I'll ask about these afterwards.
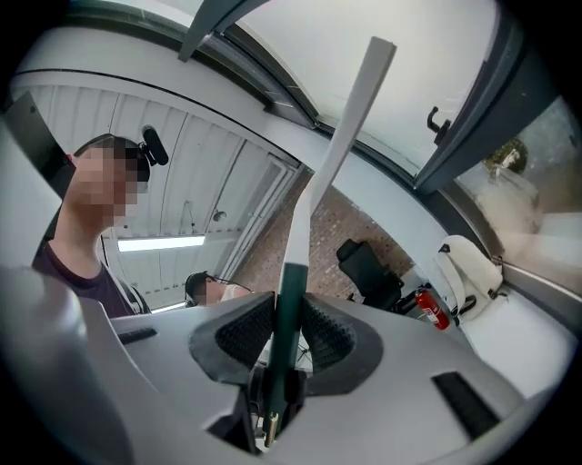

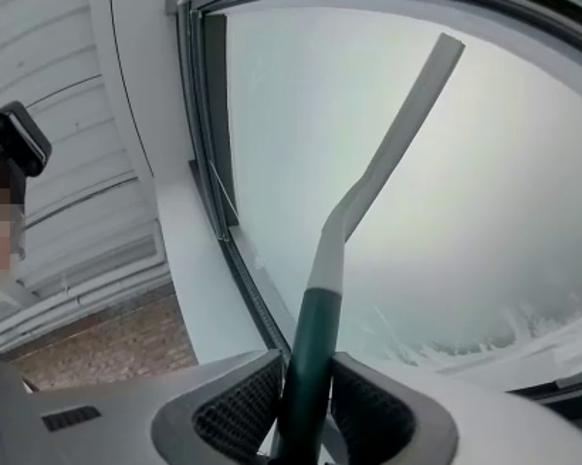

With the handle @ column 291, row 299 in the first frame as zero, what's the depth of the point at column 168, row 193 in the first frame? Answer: 126 cm
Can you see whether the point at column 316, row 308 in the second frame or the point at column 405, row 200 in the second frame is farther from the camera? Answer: The point at column 405, row 200 in the second frame
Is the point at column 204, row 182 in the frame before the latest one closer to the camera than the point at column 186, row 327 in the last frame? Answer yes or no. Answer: No
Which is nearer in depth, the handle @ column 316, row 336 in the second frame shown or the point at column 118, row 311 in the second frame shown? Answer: The handle @ column 316, row 336 in the second frame shown
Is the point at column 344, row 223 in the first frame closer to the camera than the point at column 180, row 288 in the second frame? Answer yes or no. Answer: No
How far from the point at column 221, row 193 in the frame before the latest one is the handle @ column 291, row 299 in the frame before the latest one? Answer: 220 cm
